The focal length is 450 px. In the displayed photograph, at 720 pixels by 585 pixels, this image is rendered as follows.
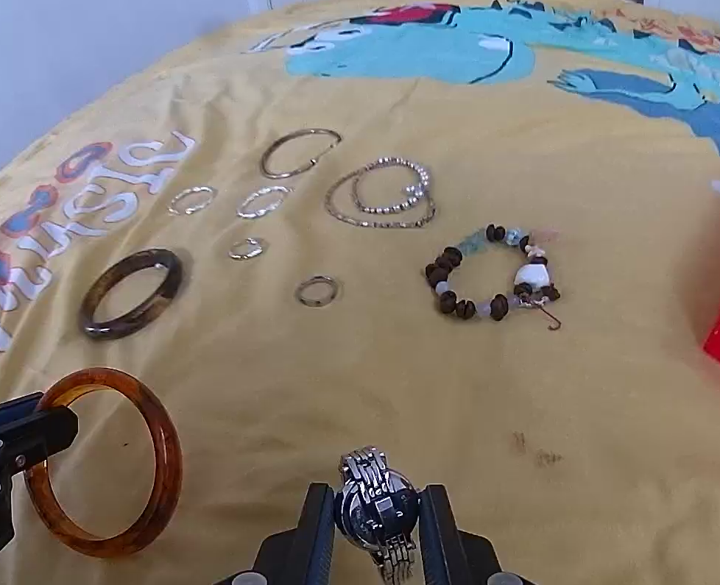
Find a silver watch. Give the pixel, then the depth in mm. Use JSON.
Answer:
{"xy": [374, 513], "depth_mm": 100}

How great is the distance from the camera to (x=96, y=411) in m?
0.199

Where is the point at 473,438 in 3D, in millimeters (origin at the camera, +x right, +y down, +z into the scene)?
(44, 56, 166)

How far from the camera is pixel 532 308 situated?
0.685 feet

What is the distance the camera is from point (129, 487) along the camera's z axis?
0.548 feet

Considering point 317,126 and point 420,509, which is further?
point 317,126

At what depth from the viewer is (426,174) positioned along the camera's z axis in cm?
30.3

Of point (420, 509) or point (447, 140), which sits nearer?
point (420, 509)

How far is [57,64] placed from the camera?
1.248 metres

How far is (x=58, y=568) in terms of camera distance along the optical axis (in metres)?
0.138

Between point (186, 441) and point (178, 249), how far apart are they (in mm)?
150

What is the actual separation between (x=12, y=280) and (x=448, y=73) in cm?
45.6

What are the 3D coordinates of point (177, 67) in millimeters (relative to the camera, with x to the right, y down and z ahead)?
(-325, -424, 710)

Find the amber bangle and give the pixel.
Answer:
(160, 460)

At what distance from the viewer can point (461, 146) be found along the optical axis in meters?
0.323

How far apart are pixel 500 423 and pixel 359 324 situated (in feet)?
0.269

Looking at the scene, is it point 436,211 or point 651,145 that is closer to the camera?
point 436,211

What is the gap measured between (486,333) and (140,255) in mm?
230

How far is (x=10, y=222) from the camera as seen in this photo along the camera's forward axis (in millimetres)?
402
